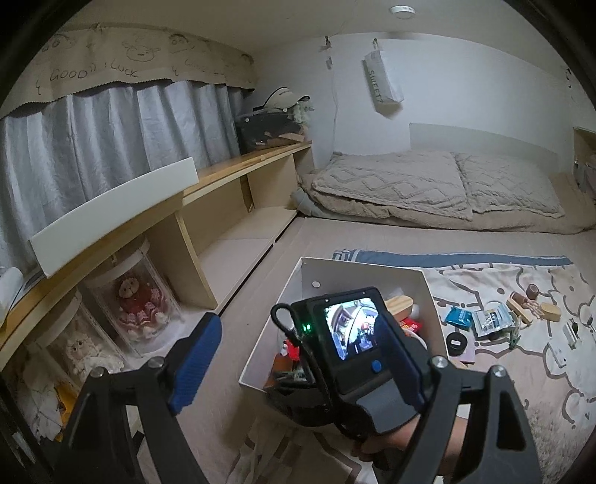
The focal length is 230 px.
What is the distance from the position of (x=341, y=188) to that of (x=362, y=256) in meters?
0.361

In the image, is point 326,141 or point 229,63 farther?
point 326,141

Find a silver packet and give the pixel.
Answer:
[490, 318]

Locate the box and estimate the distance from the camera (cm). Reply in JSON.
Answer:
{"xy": [309, 272], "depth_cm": 49.1}

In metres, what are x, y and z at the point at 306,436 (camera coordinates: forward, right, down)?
(0.250, 0.016, 0.257)

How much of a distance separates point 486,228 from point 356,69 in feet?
3.313

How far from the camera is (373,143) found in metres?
1.088

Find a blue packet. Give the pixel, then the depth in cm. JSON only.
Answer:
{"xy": [459, 316], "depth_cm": 39.4}

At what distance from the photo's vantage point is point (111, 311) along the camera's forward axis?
346mm

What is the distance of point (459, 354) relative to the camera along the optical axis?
0.325 metres

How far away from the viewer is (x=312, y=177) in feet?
3.158

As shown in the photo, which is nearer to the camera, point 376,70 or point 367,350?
point 367,350

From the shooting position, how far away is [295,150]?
969 millimetres

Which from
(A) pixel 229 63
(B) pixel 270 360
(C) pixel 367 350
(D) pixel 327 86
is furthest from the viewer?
(D) pixel 327 86

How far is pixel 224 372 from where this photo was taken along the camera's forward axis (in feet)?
1.270

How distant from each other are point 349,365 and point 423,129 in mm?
1274

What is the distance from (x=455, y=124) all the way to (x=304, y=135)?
84.4cm

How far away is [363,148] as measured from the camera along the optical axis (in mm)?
1122

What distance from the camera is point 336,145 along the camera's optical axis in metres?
1.161

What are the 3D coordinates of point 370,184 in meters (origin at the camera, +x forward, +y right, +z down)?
(0.877, 0.307, -0.290)
